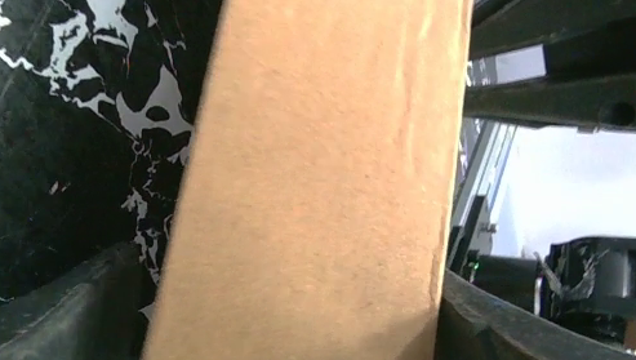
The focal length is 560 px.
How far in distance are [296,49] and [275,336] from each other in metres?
0.06

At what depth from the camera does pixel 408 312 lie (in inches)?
4.15

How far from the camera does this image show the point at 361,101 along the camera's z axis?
0.11 m

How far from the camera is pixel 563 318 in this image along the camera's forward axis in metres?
0.44

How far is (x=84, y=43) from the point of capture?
14.3 centimetres

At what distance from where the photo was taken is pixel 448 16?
0.12 m

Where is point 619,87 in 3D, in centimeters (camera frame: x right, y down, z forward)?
(9.1, -2.8, 17.6)

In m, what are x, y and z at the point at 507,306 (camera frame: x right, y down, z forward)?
(0.034, 0.023, 0.102)

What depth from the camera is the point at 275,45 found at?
0.367 ft

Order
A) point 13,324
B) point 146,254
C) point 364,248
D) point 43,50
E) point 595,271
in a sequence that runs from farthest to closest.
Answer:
point 595,271, point 146,254, point 43,50, point 364,248, point 13,324

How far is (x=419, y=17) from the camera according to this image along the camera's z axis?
0.387ft

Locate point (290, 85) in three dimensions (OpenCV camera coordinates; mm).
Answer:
(-6, -19, 110)

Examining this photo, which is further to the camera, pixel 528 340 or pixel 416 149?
pixel 416 149

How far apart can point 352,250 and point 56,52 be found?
0.298ft

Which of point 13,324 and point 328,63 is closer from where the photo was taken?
point 13,324

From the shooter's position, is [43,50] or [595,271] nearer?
[43,50]

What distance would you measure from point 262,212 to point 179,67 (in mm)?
91

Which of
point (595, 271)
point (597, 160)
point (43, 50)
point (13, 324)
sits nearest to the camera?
point (13, 324)

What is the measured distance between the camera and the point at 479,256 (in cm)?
50.6

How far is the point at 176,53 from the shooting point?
0.17 meters

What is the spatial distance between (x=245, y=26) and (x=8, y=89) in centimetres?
6.0

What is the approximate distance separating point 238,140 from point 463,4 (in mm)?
56
